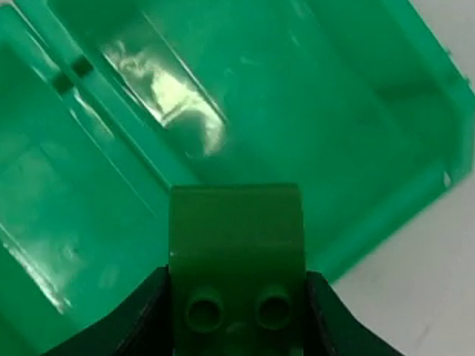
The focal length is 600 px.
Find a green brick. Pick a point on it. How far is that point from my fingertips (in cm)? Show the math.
Where the fingertips would meet: at (240, 281), depth ≈ 14.9 cm
Green brick: at (238, 250), depth ≈ 13.2 cm
Ahead = object depth - fingertip depth = 13.2 - 14.9 = -1.7 cm
Right of the fingertips ≈ 0.0 cm
Down from the fingertips ≈ -0.9 cm
Distance = √(ahead² + right² + down²) = √((-1.7)² + 0.0² + (-0.9)²) = 1.9 cm
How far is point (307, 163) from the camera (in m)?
0.312
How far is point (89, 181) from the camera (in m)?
0.300
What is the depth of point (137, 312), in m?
0.112
